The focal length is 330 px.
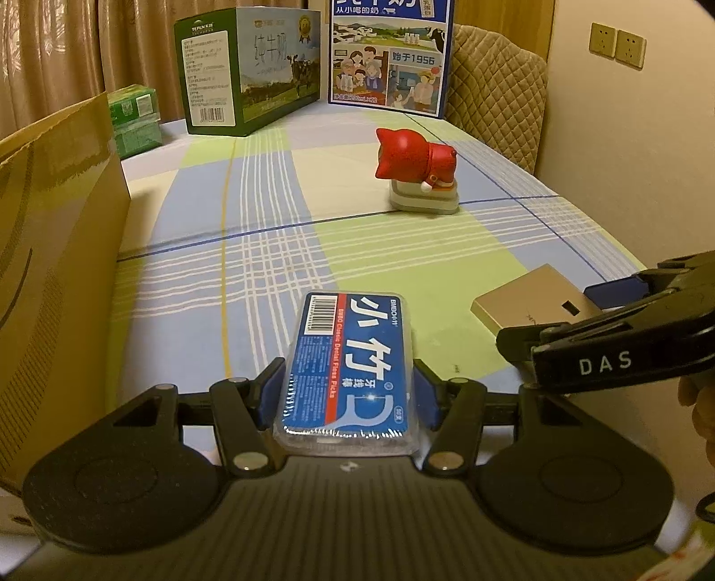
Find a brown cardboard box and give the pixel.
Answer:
(54, 268)

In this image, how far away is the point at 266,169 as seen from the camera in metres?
0.358

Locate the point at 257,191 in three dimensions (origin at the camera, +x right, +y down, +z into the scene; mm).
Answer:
(-91, -92, 316)

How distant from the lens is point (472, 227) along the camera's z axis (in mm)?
281

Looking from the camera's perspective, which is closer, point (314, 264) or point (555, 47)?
point (314, 264)

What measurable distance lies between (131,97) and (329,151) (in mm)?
322

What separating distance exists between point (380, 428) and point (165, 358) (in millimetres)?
132

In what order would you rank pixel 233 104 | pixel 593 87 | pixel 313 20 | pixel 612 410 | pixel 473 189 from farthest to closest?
pixel 593 87
pixel 313 20
pixel 233 104
pixel 473 189
pixel 612 410

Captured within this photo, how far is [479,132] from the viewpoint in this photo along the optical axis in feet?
2.292

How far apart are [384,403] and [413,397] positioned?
1.3 centimetres

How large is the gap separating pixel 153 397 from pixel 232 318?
0.387ft

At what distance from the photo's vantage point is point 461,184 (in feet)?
1.133

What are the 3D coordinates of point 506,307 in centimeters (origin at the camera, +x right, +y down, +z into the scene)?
(10.0, 1.5, 19.6)

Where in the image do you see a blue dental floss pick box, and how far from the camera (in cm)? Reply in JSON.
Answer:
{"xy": [351, 358], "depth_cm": 13.7}

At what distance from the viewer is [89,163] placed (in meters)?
0.184

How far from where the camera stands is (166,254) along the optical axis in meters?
0.241

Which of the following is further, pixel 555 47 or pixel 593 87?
pixel 555 47

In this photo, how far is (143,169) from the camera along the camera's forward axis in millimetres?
373

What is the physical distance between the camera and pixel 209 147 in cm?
41.8
